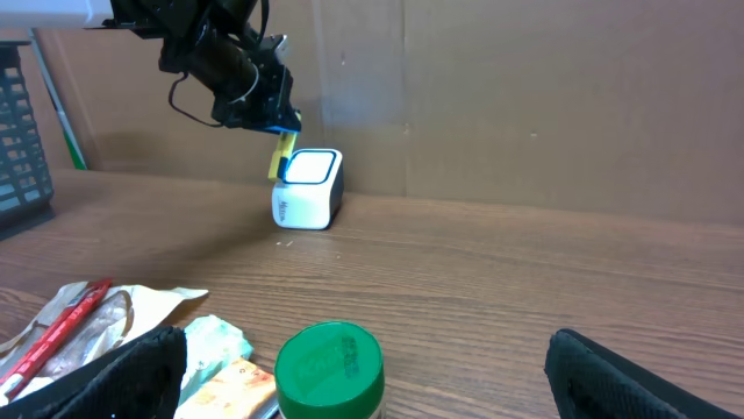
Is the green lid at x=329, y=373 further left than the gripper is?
yep
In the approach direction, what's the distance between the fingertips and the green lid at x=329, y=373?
8.8 cm
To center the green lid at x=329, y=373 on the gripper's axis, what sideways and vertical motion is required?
2.3 cm to the left and 10.8 cm down
